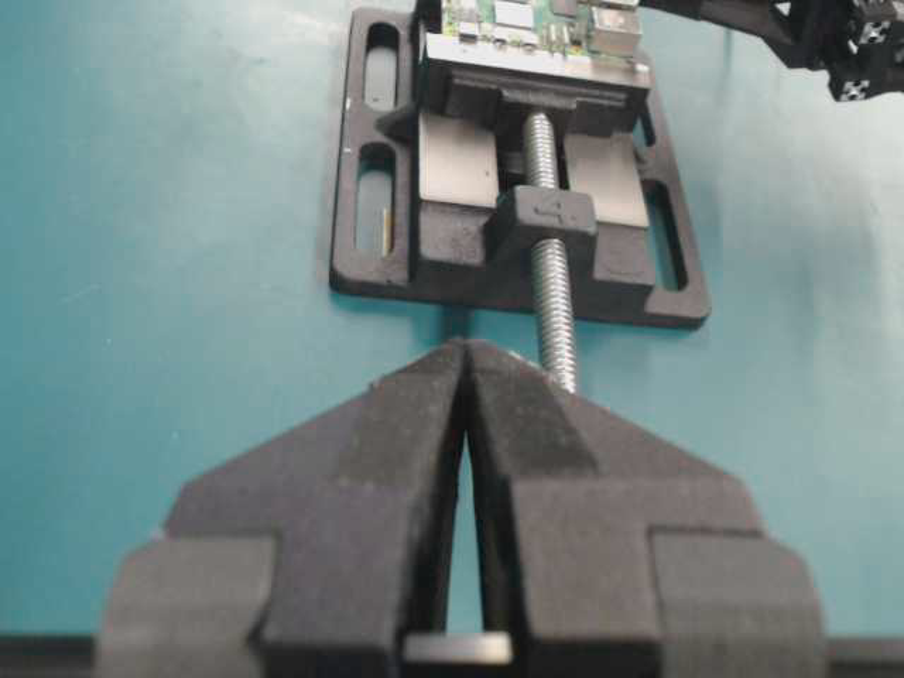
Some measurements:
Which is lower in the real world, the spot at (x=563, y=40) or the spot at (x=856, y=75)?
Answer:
the spot at (x=563, y=40)
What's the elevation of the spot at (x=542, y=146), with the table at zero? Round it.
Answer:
about 4 cm
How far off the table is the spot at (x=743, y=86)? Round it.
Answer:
about 0 cm
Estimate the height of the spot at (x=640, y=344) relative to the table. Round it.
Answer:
about 0 cm
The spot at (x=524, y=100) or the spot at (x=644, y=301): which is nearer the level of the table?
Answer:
the spot at (x=644, y=301)
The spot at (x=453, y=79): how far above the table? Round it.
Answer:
about 5 cm
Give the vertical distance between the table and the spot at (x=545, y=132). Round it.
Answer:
about 4 cm
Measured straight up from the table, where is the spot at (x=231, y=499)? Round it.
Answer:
about 22 cm
